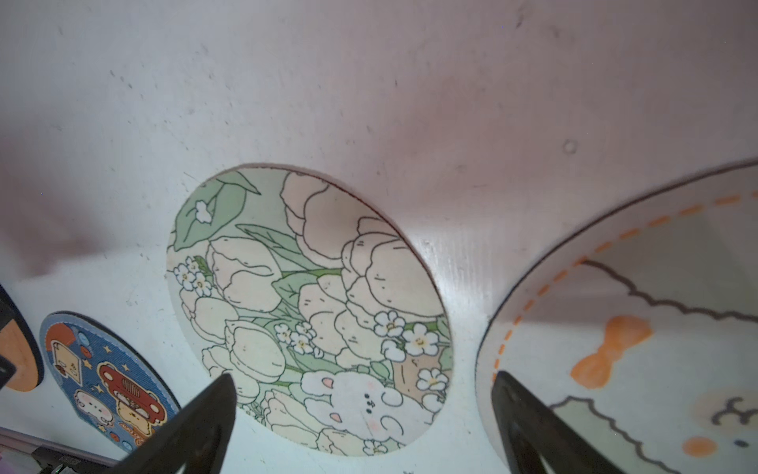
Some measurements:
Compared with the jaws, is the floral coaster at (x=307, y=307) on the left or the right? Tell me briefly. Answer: Hmm, left.
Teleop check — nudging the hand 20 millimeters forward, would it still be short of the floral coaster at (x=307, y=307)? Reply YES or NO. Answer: YES
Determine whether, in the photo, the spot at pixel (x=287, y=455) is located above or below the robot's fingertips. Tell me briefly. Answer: In the photo, the spot at pixel (x=287, y=455) is below the robot's fingertips.
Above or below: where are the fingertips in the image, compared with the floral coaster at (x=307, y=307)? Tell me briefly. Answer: In the image, the fingertips are below the floral coaster at (x=307, y=307).
